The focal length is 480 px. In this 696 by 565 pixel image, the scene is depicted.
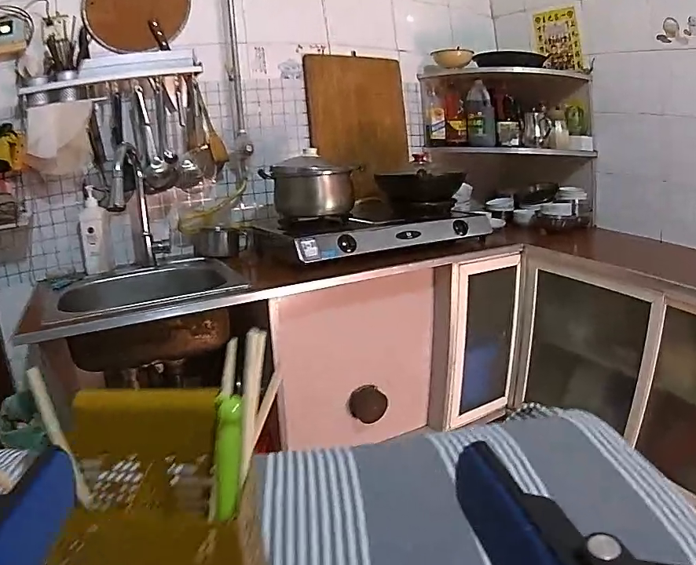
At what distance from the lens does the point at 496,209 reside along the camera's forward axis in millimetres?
2021

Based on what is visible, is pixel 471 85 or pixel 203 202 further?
pixel 471 85

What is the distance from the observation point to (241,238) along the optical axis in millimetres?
1560

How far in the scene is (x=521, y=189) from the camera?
213.8 centimetres

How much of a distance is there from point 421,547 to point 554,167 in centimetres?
198.3

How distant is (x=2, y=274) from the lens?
4.229 ft

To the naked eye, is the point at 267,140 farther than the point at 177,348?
Yes

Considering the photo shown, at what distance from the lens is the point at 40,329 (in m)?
0.894

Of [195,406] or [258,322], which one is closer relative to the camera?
[195,406]

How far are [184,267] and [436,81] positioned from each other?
132.5 centimetres

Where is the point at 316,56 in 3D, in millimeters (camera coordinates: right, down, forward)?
(-92, -849, 1675)

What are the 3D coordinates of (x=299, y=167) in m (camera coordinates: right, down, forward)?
(-0.132, -0.329, 1.355)

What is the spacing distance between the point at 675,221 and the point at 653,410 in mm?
773

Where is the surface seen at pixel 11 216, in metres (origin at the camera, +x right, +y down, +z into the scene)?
(-0.944, -0.205, 1.126)

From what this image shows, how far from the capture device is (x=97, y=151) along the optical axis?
133.0 cm

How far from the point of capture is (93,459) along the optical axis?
0.976ft

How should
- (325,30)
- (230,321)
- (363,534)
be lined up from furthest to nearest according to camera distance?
(325,30) → (230,321) → (363,534)

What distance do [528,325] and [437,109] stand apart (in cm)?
96.6

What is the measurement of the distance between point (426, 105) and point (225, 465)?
1949 millimetres

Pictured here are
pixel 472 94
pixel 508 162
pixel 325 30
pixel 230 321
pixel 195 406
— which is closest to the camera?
pixel 195 406

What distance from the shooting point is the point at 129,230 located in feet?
4.766

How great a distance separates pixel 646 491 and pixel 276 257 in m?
1.216

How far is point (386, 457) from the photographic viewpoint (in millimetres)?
480
